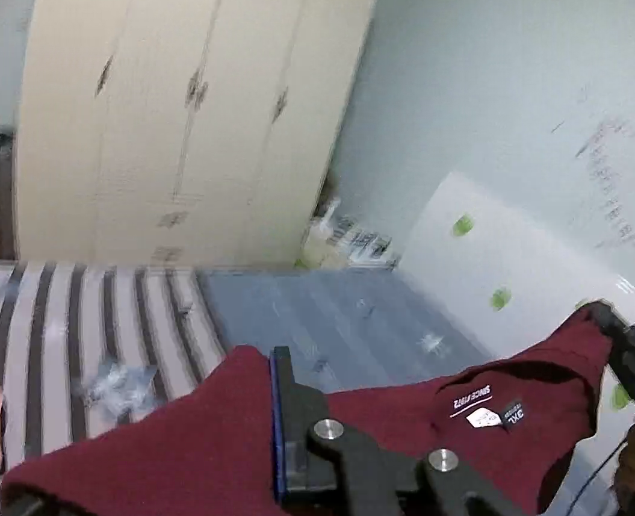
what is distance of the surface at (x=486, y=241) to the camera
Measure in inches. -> Approximately 58.7 in.
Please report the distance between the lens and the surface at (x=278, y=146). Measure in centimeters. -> Approximately 171.4 cm.
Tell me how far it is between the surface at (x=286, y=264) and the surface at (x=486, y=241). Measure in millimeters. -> Approximately 1107 mm.
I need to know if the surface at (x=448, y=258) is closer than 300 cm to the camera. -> Yes.
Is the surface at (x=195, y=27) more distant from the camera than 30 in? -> Yes.
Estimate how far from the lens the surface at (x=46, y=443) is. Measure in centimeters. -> Approximately 50.6 cm.
